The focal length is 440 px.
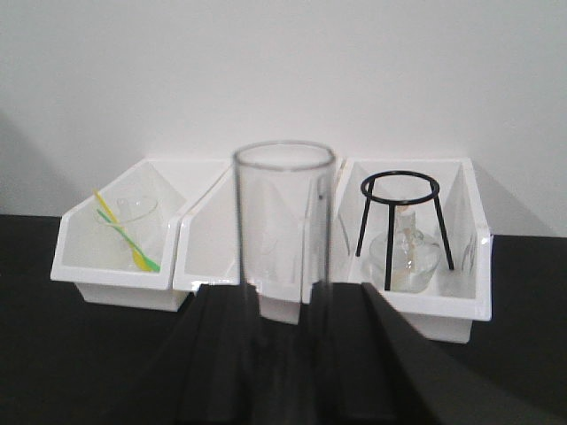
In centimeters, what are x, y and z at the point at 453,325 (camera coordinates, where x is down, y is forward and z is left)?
(12.2, 42.0, -16.1)

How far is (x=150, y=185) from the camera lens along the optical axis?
2.182ft

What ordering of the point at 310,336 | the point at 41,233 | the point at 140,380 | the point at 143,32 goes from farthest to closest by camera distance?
the point at 41,233 > the point at 143,32 > the point at 310,336 > the point at 140,380

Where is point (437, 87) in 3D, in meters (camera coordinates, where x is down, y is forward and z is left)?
(-0.133, 0.533, -0.185)

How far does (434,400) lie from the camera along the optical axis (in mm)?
66

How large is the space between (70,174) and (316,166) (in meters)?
0.738

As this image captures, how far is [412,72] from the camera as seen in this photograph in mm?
532

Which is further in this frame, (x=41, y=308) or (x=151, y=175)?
(x=151, y=175)

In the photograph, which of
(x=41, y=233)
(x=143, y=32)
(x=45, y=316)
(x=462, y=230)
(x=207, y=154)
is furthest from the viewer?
(x=41, y=233)

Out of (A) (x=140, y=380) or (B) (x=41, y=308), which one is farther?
(B) (x=41, y=308)

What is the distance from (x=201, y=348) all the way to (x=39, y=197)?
0.815 m

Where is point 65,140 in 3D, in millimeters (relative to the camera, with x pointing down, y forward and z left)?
(-93, 715, 352)

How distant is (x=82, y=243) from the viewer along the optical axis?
1.776 ft

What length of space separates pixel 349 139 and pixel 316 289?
50.4 centimetres

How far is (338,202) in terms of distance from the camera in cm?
49.4

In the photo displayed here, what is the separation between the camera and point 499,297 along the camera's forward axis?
1.597 feet

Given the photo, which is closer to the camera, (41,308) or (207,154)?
(41,308)

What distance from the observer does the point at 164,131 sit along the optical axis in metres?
0.660

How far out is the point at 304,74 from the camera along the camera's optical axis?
1.861ft

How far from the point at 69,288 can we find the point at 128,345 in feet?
0.541

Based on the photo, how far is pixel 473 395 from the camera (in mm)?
68

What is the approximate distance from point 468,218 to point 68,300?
0.490m

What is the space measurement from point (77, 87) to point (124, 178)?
166mm
